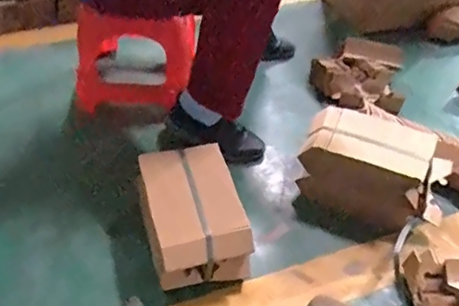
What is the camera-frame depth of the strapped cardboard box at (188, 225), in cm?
89.6
